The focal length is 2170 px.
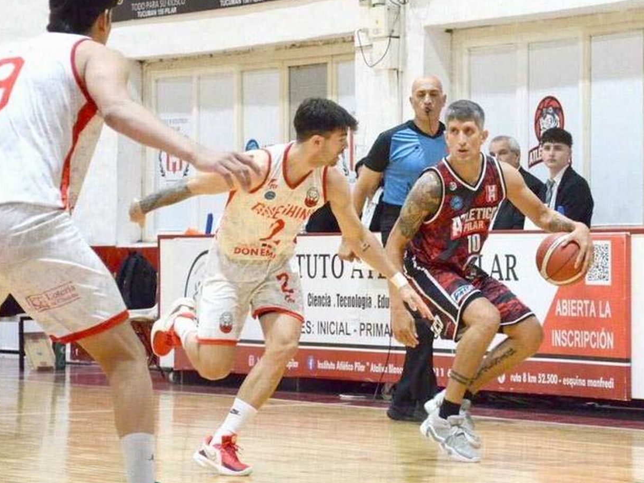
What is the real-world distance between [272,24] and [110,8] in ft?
48.2

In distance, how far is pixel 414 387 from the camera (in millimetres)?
14662

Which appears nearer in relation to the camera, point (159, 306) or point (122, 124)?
point (122, 124)

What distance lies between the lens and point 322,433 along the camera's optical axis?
13541 millimetres

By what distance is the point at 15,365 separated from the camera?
77.8ft

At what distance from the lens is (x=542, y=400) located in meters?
16.3

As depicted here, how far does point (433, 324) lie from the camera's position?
12.2 m

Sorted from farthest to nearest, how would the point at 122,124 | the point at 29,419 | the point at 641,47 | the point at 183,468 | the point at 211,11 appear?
the point at 211,11, the point at 641,47, the point at 29,419, the point at 183,468, the point at 122,124

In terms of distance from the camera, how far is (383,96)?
20.3m

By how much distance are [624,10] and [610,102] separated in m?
0.87

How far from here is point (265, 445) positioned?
41.3ft

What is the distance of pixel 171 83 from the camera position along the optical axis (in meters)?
24.3

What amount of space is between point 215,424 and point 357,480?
4312mm

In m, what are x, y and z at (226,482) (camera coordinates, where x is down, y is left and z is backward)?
(1.13, 0.45, -10.15)

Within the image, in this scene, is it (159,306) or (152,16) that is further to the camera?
(152,16)

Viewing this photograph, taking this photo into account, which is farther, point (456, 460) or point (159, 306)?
point (159, 306)

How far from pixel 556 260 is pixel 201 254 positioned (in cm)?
740

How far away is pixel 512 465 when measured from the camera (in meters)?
11.2

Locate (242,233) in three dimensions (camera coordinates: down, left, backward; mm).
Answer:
(-42, 408, -11095)

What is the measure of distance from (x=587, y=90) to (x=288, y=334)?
8513 millimetres

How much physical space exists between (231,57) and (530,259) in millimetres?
8389

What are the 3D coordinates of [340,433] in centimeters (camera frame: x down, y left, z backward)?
(120, -11, -1359)

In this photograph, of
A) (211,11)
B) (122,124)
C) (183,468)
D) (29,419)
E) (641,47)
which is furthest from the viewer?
(211,11)
